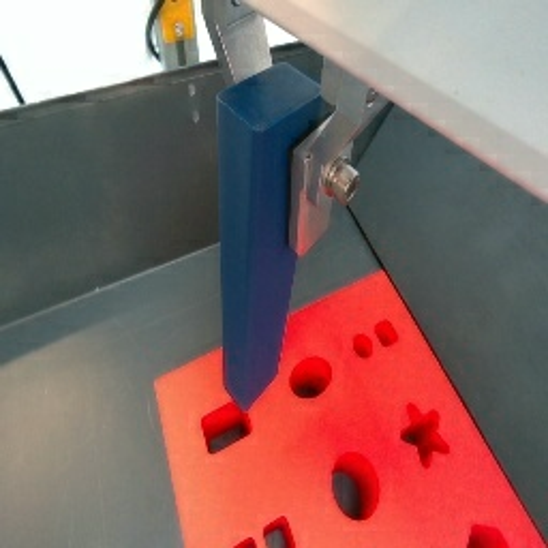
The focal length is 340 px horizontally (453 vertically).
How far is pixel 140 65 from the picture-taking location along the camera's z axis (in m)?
0.384

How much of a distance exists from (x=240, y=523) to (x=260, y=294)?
14.6 centimetres

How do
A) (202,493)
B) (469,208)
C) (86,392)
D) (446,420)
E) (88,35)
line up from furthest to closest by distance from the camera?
(88,35)
(469,208)
(86,392)
(446,420)
(202,493)

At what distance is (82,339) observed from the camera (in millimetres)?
341

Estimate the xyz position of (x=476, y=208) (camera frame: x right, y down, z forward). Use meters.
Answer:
(0.211, -0.050, 0.335)

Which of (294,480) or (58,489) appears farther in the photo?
(58,489)

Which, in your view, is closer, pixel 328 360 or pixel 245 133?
pixel 245 133

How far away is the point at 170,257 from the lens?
0.388 meters

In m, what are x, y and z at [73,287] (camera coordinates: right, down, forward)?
(-0.209, 0.011, 0.358)

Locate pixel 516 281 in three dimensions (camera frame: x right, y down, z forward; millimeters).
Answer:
(229, 5, 304)

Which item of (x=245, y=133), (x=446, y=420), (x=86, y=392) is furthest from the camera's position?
(x=86, y=392)

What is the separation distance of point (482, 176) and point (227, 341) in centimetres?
30.3

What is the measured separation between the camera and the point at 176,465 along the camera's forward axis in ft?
0.803

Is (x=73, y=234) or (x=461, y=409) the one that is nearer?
(x=461, y=409)

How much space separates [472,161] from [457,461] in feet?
0.738

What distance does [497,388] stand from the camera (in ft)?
0.996

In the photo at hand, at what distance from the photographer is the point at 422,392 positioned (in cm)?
27.8

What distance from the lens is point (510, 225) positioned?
0.313 meters

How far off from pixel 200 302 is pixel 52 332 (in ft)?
0.499

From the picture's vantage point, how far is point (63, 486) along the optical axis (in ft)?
0.917

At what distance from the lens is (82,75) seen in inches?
15.04

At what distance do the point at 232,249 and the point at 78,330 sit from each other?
281 millimetres
